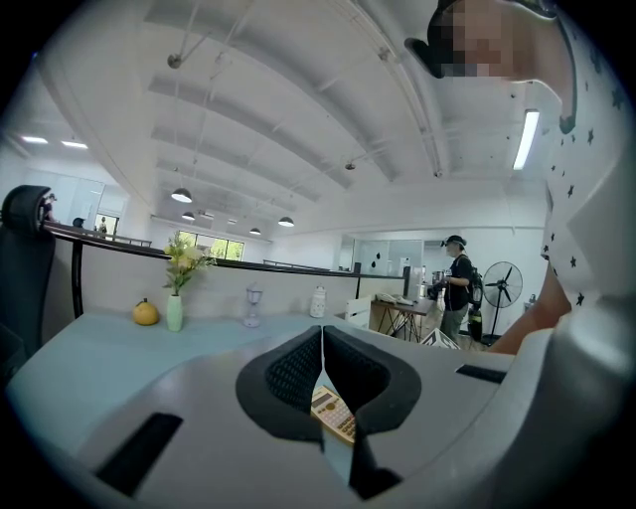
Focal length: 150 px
At what distance from the camera does the spot at pixel (287, 237) appear? Tell me briefly.
Answer:
The depth of the spot at pixel (287, 237) is 19.9 feet.
From this vantage point, how far off is the spot at pixel (331, 259)? Answer in a sentence.
Answer:
Measured from the camera, the spot at pixel (331, 259) is 15.9 feet away.
Tell me how far it is between the spot at pixel (243, 124) and the spot at pixel (285, 153). Answer in a sentence.
Answer:
Measured point to point, the spot at pixel (243, 124) and the spot at pixel (285, 153) are 4.2 feet apart.
What depth would a depth sensor at the camera report for the spot at pixel (217, 223)? Answer in a sentence.
Answer:
By my estimate, the spot at pixel (217, 223) is 16.0 feet from the camera.
dist the spot at pixel (331, 259) to the spot at pixel (368, 277)? Answer in a sentence.
Answer:
Measured in 3D, the distance from the spot at pixel (331, 259) to the spot at pixel (368, 277) is 10.9 feet.
Which of these two is further from the camera: the spot at pixel (428, 196), the spot at pixel (243, 124)? Answer in a sentence.
Answer:
Looking at the spot at pixel (428, 196) and the spot at pixel (243, 124), the one further back is the spot at pixel (428, 196).
